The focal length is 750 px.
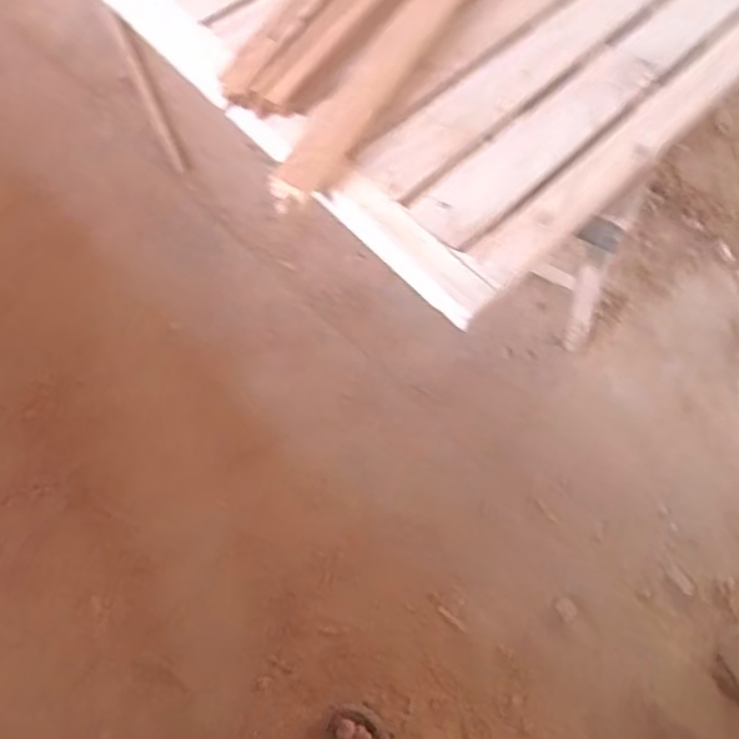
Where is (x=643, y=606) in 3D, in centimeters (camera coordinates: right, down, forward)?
(51.6, 43.5, 140.8)

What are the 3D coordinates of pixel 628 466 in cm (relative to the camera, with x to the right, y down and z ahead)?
(53.7, 19.3, 152.8)

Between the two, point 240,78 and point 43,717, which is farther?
point 43,717

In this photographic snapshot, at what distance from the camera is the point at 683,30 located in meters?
1.202

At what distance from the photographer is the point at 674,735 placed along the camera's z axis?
1.322m

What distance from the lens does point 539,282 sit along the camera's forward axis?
161.9cm

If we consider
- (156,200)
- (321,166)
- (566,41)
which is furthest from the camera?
(156,200)

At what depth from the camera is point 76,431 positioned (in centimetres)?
147.7

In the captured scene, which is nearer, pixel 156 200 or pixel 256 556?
pixel 256 556

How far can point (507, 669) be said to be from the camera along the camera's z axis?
4.458 feet

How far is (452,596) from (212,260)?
849mm

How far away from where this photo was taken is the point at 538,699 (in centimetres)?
134.1

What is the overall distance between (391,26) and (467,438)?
0.805 meters

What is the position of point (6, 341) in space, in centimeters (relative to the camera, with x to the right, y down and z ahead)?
(-72.6, -6.4, 155.7)

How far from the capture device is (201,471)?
1462 millimetres

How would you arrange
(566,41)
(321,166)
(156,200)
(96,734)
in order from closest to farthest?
1. (321,166)
2. (566,41)
3. (96,734)
4. (156,200)

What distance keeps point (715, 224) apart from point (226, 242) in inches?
44.12

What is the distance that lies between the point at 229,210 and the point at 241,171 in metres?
0.098

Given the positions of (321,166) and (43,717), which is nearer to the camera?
(321,166)

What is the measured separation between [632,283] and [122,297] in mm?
1114

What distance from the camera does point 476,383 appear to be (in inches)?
61.95

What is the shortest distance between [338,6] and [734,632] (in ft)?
4.259

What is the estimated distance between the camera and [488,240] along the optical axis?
1.050 metres
